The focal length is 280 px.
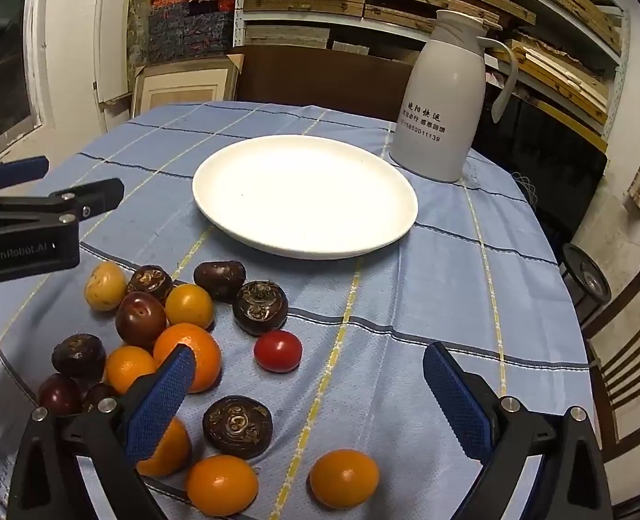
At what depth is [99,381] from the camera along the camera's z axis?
141 millimetres

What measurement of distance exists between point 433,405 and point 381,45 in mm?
1320

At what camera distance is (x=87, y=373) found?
0.13m

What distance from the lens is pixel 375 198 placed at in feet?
1.13

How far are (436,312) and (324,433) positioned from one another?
0.14 meters

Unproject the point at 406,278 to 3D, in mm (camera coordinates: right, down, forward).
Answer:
(83, 18, 260)

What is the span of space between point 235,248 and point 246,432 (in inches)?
6.79

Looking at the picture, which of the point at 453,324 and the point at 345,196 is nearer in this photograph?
the point at 453,324

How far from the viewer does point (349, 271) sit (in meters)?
0.26

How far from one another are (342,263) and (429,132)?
0.28 metres

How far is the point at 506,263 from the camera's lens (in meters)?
0.29

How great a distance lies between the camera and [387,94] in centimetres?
102.4

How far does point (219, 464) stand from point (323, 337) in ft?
0.39

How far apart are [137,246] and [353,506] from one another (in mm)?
289

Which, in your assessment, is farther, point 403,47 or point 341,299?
point 403,47

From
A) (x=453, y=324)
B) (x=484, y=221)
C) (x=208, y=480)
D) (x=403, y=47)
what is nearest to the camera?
(x=208, y=480)

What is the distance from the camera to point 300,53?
978 mm

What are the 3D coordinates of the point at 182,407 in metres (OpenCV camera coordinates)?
(-0.089, 0.096, 0.149)

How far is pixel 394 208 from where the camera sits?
1.050 ft

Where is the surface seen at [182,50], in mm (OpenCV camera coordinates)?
(-710, -1120, 1047)

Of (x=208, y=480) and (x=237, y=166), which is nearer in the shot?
(x=208, y=480)

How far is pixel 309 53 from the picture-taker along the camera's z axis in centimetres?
97.3

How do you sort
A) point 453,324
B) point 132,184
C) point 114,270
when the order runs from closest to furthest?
point 114,270
point 453,324
point 132,184
